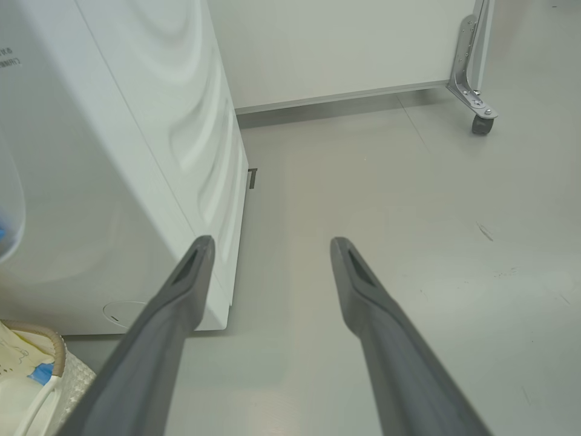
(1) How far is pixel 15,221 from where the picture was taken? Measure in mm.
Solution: 269 millimeters
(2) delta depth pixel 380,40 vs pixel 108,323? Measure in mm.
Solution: 339 millimeters
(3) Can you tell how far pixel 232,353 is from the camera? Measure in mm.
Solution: 460 millimeters
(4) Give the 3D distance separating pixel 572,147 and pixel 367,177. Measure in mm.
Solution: 474 millimeters
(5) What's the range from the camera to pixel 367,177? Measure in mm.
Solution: 716 millimeters
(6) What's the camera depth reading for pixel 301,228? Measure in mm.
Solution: 627 millimeters
